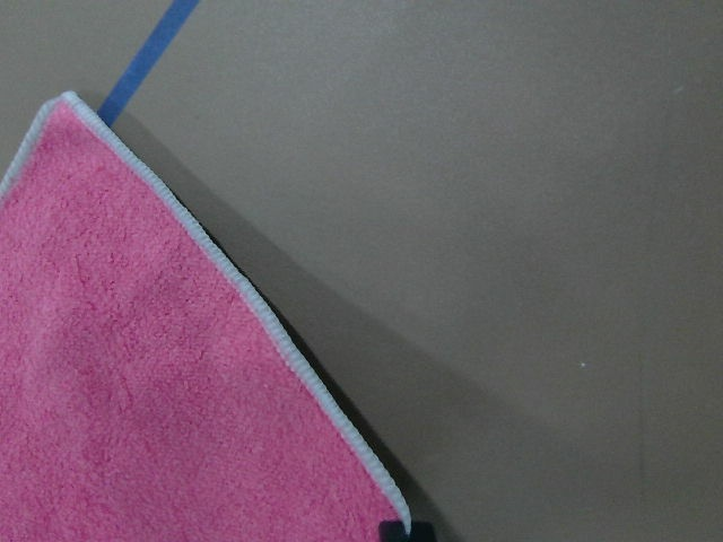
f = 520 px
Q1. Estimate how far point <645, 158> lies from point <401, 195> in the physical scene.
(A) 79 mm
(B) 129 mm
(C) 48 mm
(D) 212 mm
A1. (A) 79 mm

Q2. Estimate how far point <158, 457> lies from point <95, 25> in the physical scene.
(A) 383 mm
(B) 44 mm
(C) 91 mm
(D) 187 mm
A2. (D) 187 mm

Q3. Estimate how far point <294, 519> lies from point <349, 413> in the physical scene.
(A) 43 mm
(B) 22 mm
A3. (A) 43 mm

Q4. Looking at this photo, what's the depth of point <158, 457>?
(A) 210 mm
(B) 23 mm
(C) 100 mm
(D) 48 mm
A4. (A) 210 mm

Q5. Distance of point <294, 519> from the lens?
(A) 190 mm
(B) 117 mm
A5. (A) 190 mm

